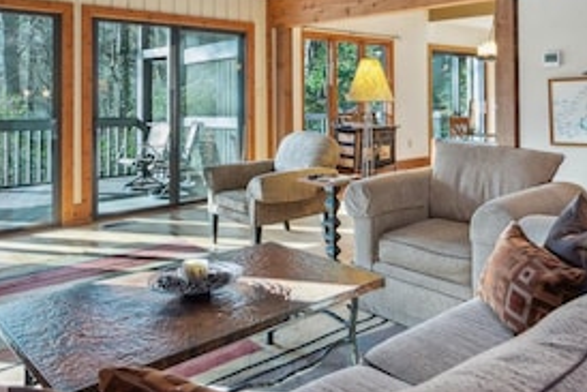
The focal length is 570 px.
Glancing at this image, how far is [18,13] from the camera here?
5.01 metres

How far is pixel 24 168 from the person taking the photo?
5363 millimetres

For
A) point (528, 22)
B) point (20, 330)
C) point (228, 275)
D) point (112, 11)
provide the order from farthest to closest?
1. point (112, 11)
2. point (528, 22)
3. point (228, 275)
4. point (20, 330)

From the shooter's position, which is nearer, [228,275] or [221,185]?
[228,275]

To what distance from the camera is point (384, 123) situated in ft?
28.5

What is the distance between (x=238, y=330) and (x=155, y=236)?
10.6 feet

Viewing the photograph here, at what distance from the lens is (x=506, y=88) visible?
4.54 metres

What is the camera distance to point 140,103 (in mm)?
6018

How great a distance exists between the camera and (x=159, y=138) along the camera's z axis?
6.17 metres

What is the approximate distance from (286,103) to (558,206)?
14.3 ft

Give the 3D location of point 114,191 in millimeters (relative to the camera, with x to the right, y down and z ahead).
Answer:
(-1799, -98, 5987)

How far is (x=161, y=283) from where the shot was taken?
2387 millimetres

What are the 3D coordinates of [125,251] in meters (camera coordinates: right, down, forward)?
(-1.29, 0.38, 4.66)

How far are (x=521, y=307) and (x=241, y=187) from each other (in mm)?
3371

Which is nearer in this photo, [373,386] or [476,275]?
[373,386]

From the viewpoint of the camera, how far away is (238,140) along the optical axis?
6775 mm

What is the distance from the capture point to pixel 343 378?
1.75 m

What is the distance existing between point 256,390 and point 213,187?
97.2 inches

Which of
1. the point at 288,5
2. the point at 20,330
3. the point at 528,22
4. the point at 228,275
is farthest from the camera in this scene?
the point at 288,5

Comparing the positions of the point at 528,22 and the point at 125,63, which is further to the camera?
the point at 125,63

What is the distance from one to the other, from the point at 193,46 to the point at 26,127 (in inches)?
75.9

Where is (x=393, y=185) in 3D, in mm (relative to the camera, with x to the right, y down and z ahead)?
(576, -84, 3282)

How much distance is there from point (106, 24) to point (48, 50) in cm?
61
